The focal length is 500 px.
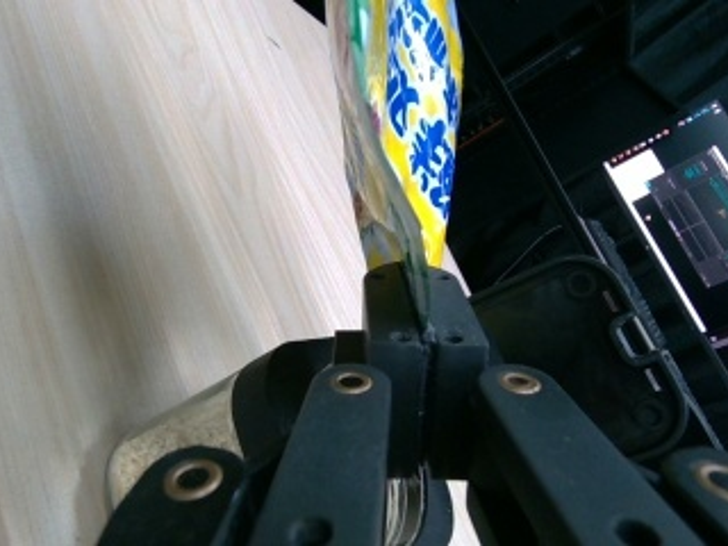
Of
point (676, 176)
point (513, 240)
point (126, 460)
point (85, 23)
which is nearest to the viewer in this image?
point (126, 460)

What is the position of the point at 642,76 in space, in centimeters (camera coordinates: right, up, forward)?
(102.7, 72.5, 180.8)

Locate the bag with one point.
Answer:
(406, 103)

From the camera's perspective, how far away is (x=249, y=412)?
0.11m

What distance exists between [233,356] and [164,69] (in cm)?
18.5

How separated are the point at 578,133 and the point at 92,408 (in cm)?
193.2

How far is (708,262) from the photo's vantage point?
1541 mm

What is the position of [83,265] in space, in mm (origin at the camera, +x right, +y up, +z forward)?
(-111, 3, 195)

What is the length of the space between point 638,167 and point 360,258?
1530 mm

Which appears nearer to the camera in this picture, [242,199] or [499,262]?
[242,199]

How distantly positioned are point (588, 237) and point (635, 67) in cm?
113.4

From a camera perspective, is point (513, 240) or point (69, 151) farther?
point (513, 240)

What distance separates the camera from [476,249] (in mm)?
2085

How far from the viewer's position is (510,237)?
2019 mm

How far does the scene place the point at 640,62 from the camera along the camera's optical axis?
6.655 ft

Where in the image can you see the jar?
(167, 449)

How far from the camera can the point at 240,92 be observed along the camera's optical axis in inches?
14.35

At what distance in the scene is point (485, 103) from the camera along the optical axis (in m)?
2.06

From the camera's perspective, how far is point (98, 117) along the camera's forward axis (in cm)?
23.8
